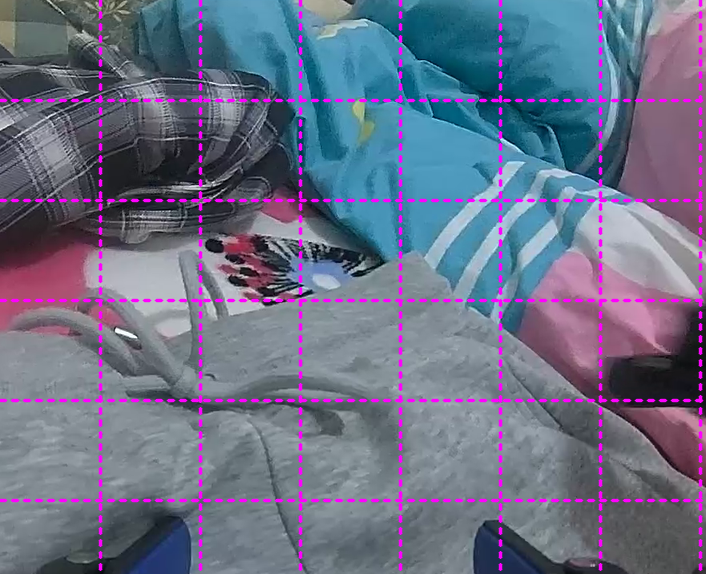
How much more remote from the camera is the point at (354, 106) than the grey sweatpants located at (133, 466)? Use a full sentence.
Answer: Taking the grey sweatpants located at (133, 466) as the reference, the point at (354, 106) is farther away by 32.6 cm.
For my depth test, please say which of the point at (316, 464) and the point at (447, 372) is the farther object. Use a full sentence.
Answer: In terms of distance to the camera, between the point at (316, 464) and the point at (447, 372) the larger belongs to the point at (447, 372).
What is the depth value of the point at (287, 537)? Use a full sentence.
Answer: From where the picture was taken, the point at (287, 537) is about 15.4 cm away.
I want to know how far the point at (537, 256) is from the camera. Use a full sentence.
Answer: From where the picture was taken, the point at (537, 256) is about 35.4 cm away.
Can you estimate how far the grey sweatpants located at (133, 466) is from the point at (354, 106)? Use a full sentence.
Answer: The segment joining the point at (354, 106) and the grey sweatpants located at (133, 466) has a length of 38.2 cm.
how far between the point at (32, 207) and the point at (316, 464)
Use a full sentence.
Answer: Taking depth into account, the point at (32, 207) and the point at (316, 464) are 16.6 cm apart.
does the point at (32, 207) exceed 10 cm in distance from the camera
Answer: yes
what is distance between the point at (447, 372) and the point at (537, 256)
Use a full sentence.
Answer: The estimated distance from the point at (537, 256) to the point at (447, 372) is 14.4 cm.
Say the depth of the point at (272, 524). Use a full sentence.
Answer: The range from the camera to the point at (272, 524) is 15.5 cm.
